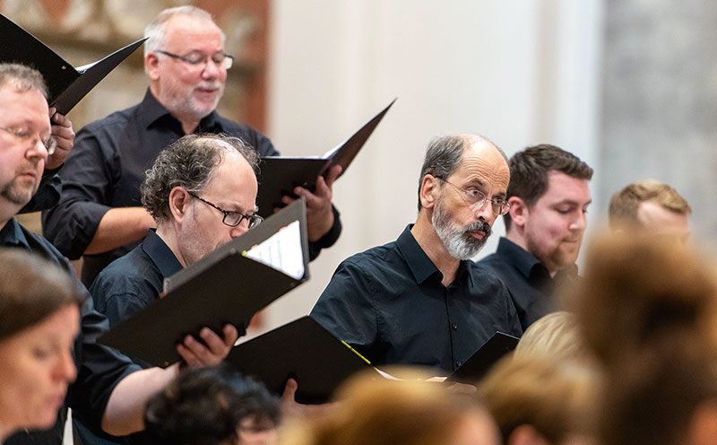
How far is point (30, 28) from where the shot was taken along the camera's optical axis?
11.2 meters

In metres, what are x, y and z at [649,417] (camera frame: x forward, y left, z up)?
(2.84, -0.35, -0.24)

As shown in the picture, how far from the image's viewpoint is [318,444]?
296cm

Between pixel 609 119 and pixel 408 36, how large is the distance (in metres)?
1.78

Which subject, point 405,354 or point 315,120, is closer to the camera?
point 405,354

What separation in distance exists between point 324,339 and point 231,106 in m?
7.36

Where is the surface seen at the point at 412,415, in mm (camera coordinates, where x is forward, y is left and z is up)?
(2818, -65, -233)

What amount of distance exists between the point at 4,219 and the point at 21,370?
1.81m

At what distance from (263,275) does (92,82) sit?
186cm

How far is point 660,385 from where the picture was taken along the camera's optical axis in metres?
2.82

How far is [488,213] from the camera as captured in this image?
767cm

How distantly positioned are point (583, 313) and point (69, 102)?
3602 mm

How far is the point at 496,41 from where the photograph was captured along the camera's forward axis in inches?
512

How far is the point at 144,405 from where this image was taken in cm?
447

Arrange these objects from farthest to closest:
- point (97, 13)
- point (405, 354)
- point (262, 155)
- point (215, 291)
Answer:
1. point (97, 13)
2. point (262, 155)
3. point (405, 354)
4. point (215, 291)

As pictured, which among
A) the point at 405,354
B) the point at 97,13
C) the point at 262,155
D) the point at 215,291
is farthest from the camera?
the point at 97,13

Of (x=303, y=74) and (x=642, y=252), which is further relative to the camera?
(x=303, y=74)

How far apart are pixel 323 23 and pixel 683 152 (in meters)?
2.40

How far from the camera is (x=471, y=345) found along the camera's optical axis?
722 centimetres

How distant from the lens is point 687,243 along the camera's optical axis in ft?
9.73

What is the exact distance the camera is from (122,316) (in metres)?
5.93

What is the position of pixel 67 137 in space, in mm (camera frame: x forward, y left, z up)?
(6437, 802, 234)

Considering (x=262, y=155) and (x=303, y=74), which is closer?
(x=262, y=155)
